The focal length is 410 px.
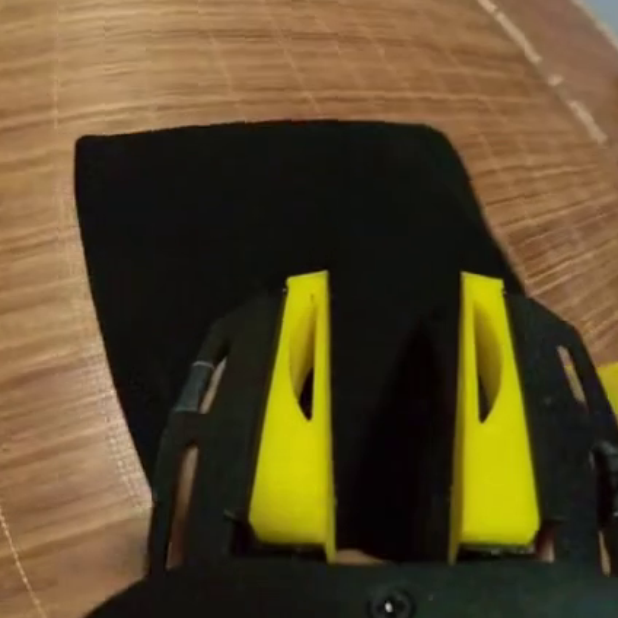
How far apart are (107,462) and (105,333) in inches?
3.09

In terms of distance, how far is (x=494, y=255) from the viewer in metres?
0.371

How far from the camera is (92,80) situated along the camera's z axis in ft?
1.078

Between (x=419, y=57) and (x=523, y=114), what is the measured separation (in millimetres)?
186

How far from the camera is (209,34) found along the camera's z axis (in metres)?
0.398

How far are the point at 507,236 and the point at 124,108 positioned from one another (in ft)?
1.307

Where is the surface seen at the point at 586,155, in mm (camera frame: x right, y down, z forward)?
(449, -256, 543)

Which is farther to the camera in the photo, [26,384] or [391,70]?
[391,70]

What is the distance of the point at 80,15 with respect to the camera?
0.358 meters

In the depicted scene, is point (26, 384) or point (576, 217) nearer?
point (26, 384)

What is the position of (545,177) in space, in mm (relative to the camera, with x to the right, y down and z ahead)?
(314, -179, 472)

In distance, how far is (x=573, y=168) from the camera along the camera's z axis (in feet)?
1.663

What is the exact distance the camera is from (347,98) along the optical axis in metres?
0.415

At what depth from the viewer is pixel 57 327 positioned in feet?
0.799

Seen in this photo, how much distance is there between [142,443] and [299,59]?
41.8cm

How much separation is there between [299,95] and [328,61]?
8.7 centimetres

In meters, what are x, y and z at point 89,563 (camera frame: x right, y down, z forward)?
(-0.130, 0.141, 0.194)

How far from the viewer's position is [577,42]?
0.833m

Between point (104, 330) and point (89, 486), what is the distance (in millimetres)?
94

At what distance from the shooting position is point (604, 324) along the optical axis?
397mm
